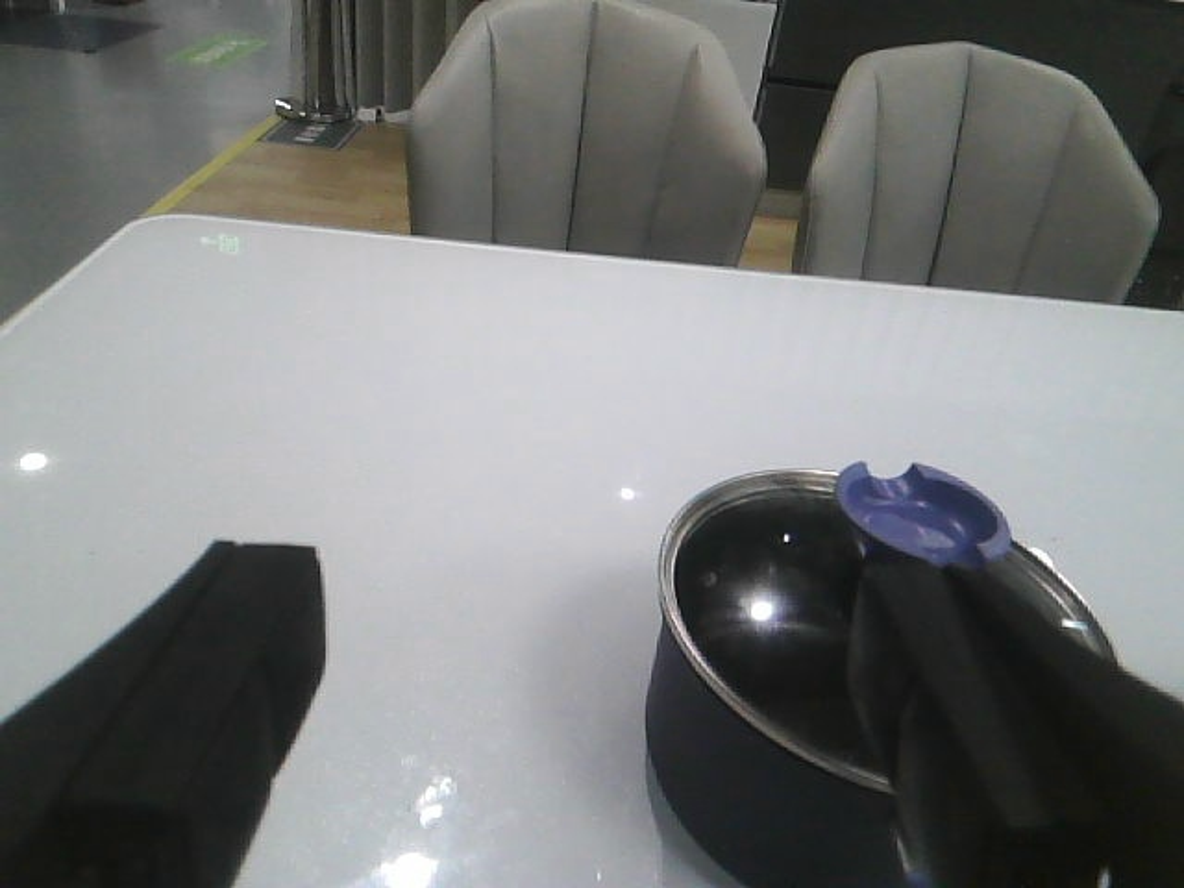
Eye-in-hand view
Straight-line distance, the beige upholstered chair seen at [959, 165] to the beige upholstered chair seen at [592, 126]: 21 in.
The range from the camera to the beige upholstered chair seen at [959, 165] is 51 in.
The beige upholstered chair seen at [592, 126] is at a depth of 51 in.
